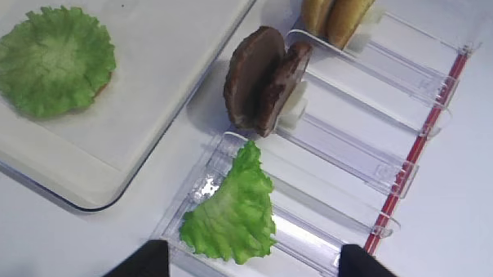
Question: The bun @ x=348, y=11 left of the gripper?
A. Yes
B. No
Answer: B. No

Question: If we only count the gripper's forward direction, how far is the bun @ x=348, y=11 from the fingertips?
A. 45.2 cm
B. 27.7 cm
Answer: B. 27.7 cm

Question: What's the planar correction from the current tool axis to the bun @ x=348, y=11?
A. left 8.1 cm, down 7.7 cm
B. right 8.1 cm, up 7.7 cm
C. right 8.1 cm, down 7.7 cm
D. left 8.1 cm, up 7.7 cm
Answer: B. right 8.1 cm, up 7.7 cm

